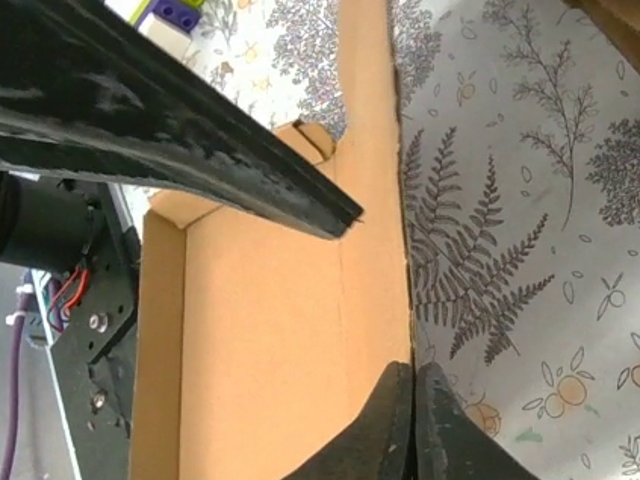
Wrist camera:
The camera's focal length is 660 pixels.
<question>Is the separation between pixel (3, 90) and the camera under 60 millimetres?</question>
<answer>No.</answer>
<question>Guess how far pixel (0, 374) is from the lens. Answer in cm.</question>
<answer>That's 58.9 centimetres.</answer>
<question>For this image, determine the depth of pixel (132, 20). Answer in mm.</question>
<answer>Maybe 508 millimetres.</answer>
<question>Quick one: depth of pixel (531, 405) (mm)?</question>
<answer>About 262 millimetres.</answer>
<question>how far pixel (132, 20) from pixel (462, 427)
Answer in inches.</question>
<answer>Close to 18.8 inches.</answer>
